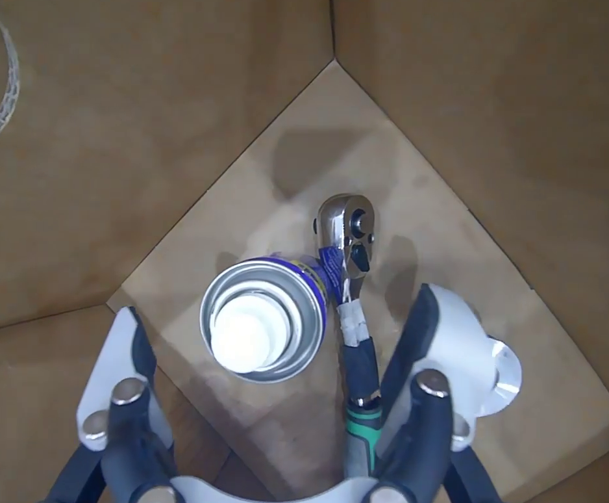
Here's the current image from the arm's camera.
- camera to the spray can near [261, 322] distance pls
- Approximately 9.5cm
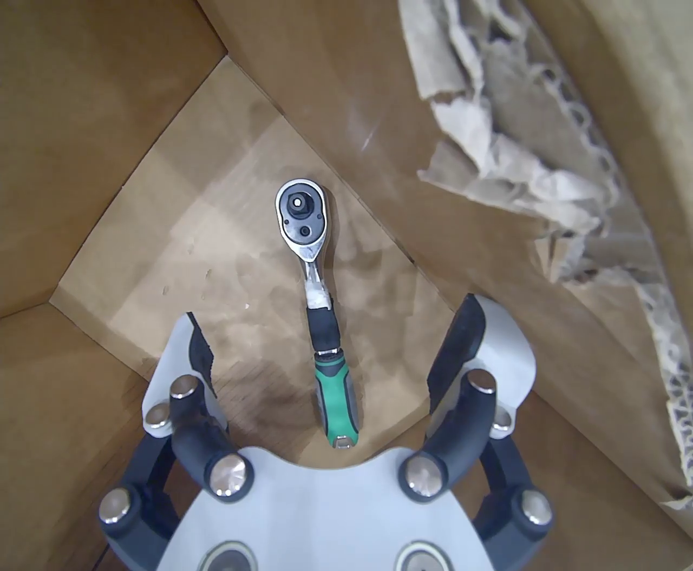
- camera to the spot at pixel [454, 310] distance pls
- Approximately 18.7cm
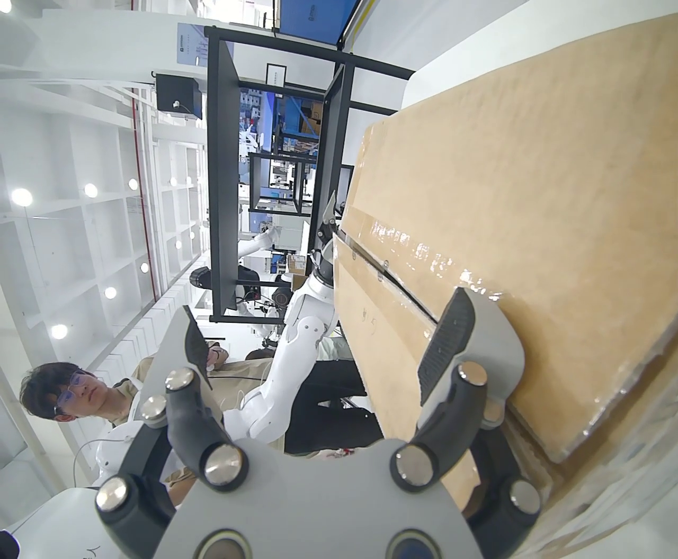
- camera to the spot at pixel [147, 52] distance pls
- Approximately 250.3cm
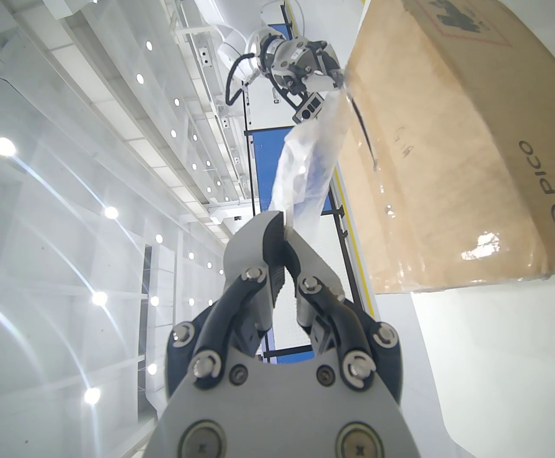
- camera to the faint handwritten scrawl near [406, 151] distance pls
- Approximately 18.7cm
